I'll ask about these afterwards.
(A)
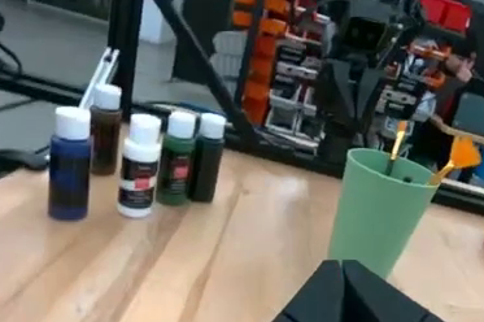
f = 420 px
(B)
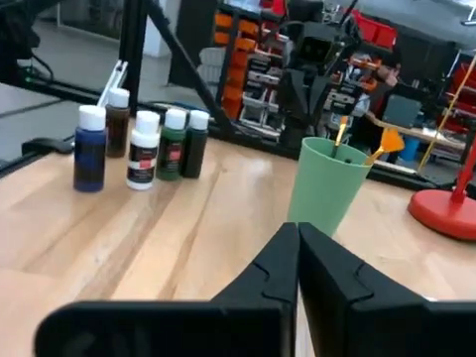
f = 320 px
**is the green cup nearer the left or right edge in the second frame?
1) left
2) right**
2)

